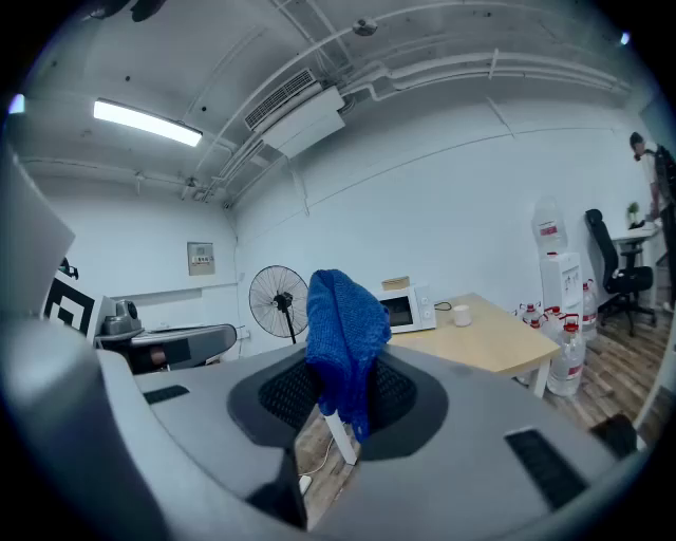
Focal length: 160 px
[INFO] measured depth of the surface at 236,221 (m): 2.92
[INFO] the surface at 196,232 → the surface at 236,221 length (m): 0.83
[INFO] the surface at 381,119–the surface at 465,285 distance (m): 2.14
[INFO] farther item, the surface at 196,232 vs the surface at 400,162: surface at 196,232
[INFO] Euclidean the surface at 400,162–the surface at 417,201 (m): 0.50
